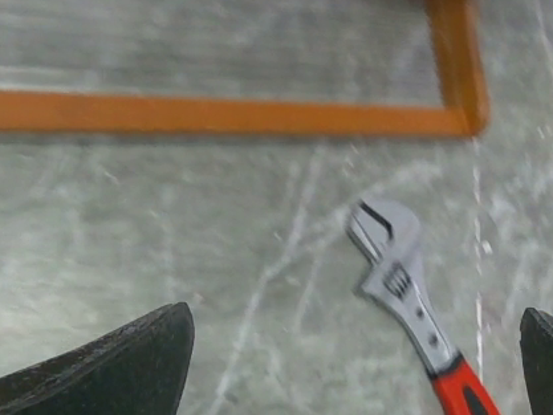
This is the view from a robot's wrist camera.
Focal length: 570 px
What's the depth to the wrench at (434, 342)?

The camera is 37.2 cm from the wrench at (434, 342).

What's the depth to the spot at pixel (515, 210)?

The camera is 43.3 cm from the spot at pixel (515, 210).

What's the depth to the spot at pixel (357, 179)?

The camera is 39.6 cm from the spot at pixel (357, 179).

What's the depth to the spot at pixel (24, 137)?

The camera is 33.9 cm from the spot at pixel (24, 137).

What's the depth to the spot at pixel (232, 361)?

The camera is 34.1 cm from the spot at pixel (232, 361).

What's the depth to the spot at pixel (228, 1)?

The camera is 39.4 cm from the spot at pixel (228, 1).

